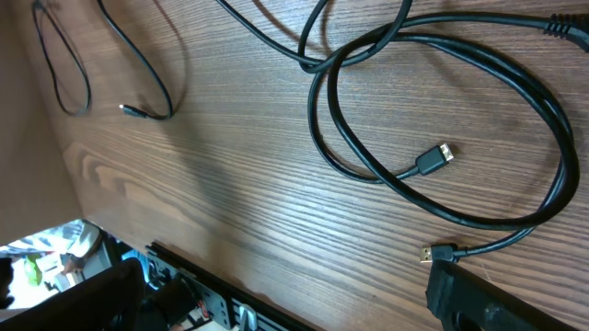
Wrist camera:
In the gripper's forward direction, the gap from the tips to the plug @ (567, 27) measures 0.099 metres.
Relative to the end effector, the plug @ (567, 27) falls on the right.
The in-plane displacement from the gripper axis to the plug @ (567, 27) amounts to 0.143 metres to the right and 0.072 metres up.
